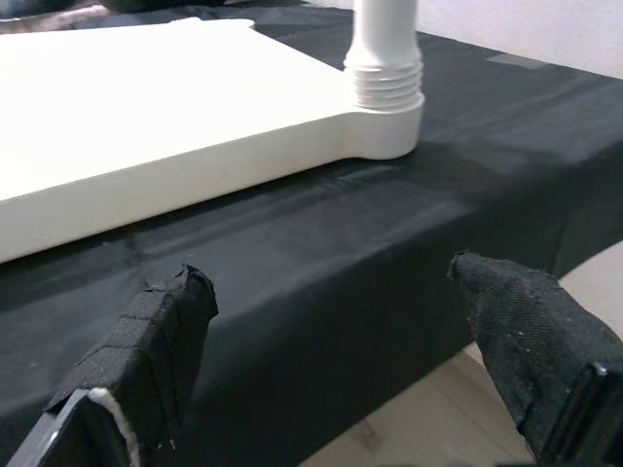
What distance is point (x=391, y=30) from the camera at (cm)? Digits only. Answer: 23.4
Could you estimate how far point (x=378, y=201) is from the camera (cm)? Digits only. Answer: 24.2
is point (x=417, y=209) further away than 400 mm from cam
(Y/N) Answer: N
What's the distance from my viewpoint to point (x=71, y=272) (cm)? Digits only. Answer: 20.3
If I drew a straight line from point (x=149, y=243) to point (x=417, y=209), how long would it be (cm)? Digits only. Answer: 15.4
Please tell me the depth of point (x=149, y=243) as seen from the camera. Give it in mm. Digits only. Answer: 218
